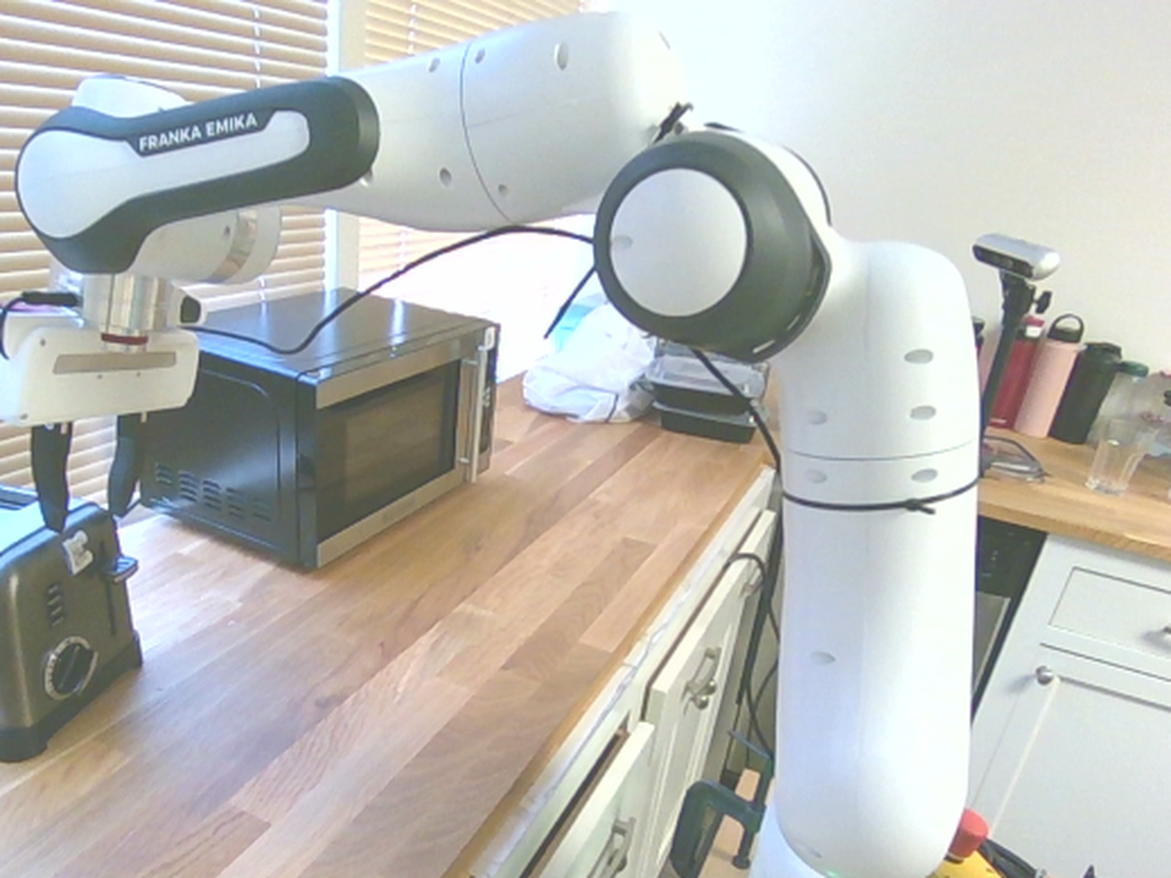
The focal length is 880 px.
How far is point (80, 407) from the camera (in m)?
0.69
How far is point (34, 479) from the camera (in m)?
0.71
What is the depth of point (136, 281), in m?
0.68
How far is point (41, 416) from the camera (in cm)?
66.0
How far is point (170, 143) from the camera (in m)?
0.51
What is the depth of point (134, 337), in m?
0.71
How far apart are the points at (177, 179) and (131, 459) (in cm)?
33.2
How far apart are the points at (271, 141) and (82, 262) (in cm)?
16.0
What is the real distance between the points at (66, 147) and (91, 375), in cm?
20.6
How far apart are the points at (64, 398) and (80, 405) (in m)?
0.02
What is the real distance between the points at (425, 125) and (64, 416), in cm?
39.2
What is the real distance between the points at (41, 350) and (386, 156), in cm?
31.8
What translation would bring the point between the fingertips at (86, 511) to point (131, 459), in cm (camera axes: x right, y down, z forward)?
3.1, -4.7, 1.8
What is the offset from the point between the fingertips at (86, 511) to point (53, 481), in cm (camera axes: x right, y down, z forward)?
0.4, -2.1, -6.0
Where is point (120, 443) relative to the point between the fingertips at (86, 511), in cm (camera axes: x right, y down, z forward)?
2.1, -6.1, 1.7
